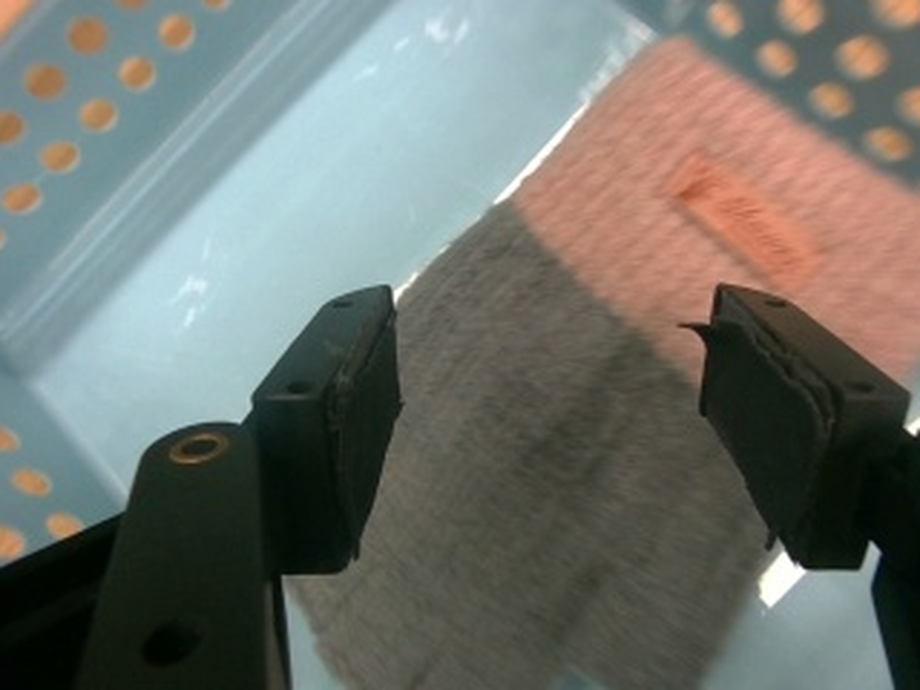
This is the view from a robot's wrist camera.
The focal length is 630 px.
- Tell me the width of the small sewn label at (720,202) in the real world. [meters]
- About 0.014 m, judging by the image.
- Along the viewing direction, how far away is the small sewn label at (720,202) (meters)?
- I'd estimate 0.162 m.
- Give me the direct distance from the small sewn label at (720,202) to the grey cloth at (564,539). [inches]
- My estimate is 3.7 in.
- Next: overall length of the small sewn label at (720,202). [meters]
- 0.042 m.
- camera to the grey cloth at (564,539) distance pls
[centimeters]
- Close to 15.6 cm.
